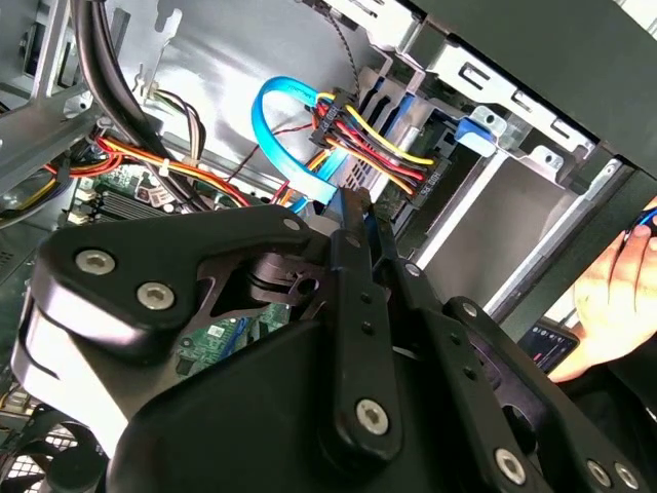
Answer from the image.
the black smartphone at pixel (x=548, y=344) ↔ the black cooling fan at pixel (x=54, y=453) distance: 499mm.
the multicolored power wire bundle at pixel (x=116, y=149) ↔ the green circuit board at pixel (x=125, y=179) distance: 94mm.
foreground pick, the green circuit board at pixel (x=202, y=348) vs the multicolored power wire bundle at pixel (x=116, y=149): The multicolored power wire bundle.
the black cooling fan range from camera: 318mm.
